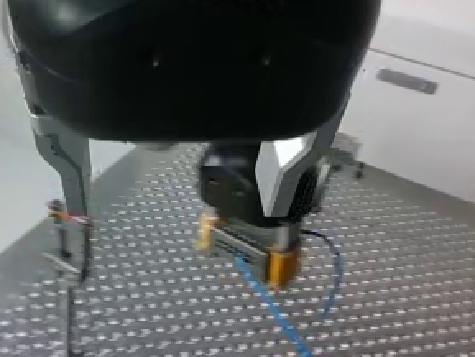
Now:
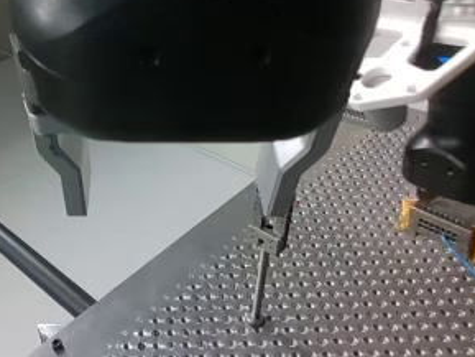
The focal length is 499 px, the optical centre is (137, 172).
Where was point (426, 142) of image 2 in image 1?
[216, 160]
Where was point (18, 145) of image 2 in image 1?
out of view
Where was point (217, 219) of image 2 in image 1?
[31, 239]
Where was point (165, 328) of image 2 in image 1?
out of view
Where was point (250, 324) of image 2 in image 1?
out of view
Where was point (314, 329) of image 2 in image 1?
out of view
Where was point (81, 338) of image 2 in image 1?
out of view
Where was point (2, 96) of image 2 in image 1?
out of view
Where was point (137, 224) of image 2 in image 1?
out of view
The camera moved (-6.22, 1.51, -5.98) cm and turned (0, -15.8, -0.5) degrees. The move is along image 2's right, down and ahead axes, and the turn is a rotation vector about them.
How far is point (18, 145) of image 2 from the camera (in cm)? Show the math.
In image 1: out of view, so can't triangulate
Estimated depth ≈ 206.9 cm
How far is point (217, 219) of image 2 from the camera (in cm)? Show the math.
In image 1: (31, 239)
Lens distortion: small
Without the rotation = (31, 239) rotated by (0, 15.8, 0.5) degrees = (170, 237)
Shift in x = 170 − 217 = -47 px
Pixels from centre = 170 − 137 = 33 px
Depth = (focal length × move right − pixels from centre × move ahead) ÷ shift = (499 × (-6.22) − 33 × (-5.98)) ÷ (-47) = (-3103.78 − (-197.34)) ÷ (-47) = -2906.44 ÷ (-47) = 61.8 cm
